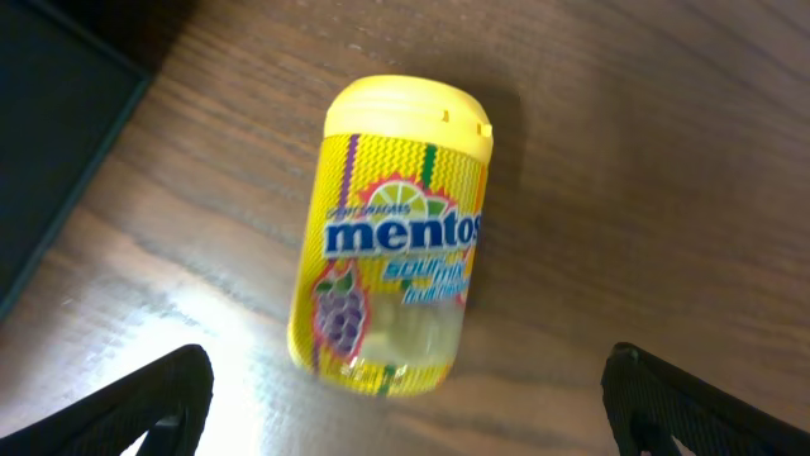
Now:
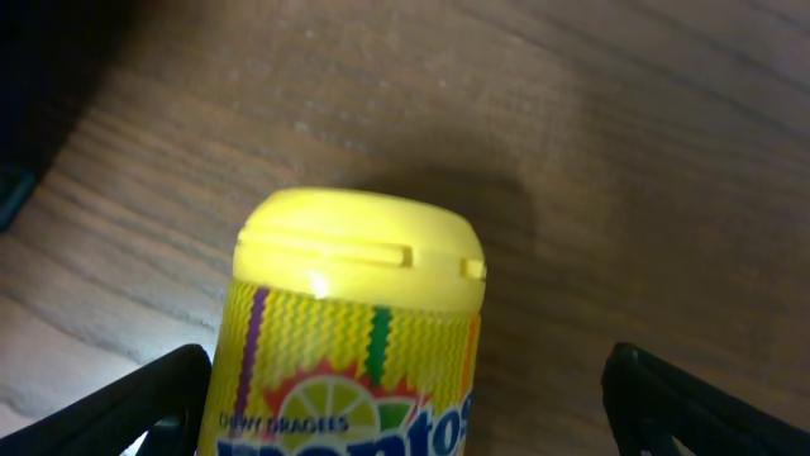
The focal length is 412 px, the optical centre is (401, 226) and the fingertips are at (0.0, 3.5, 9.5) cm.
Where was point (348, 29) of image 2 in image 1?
out of view
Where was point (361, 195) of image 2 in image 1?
[415, 78]
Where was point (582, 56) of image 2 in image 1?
[571, 1]
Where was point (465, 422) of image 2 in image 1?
[476, 231]
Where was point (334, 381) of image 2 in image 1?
[402, 183]
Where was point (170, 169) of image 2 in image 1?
[253, 75]
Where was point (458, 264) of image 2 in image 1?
[476, 126]
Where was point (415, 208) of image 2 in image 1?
[450, 88]
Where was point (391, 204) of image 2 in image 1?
[435, 84]
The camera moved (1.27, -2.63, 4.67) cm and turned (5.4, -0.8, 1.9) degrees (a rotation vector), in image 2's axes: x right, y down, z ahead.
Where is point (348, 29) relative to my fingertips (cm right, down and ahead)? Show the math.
In image 1: out of view, so can't triangulate
Depth by eye ≈ 13.6 cm
Right of the camera = (x - centre x) · depth / focal length = (348 - 401) · 13.6 / 412 = -1.7 cm
Down from the camera = (y - centre y) · depth / focal length = (29 - 226) · 13.6 / 412 = -6.5 cm
Offset = (right, down, depth) - fingertips = (-1.7, -6.5, 13.6) - (0.0, 3.5, 9.5) = (-1.7, -10.0, 4.1) cm
Between the fingers? no
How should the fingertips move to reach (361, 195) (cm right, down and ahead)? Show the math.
In image 1: (415, 78)
Lens distortion: small
Without the rotation = (415, 78) rotated by (-5.4, 0.8, -1.9) degrees = (416, 120)
Parallax in y = 120 - 195 = -75 px
Pixels from centre = 120 - 226 = -106 px
Depth = (focal length · move down - pixels from centre · move ahead) / parallax = (412 · (-2.63) - (-106) · 4.67) / (-75) = (-1083.56 - (-495.02)) / (-75) = -588.54 / (-75) = 7.8 cm
Right of the camera = (x - centre x) · depth / focal length = (361 - 401) · 7.8 / 412 = -0.8 cm
Down from the camera = (y - centre y) · depth / focal length = (195 - 226) · 7.8 / 412 = -0.6 cm
Offset = (right, down, depth) - fingertips = (-0.8, -0.6, 7.8) - (0.0, 3.5, 9.5) = (-0.8, -4.1, -1.7) cm
Between the fingers? no
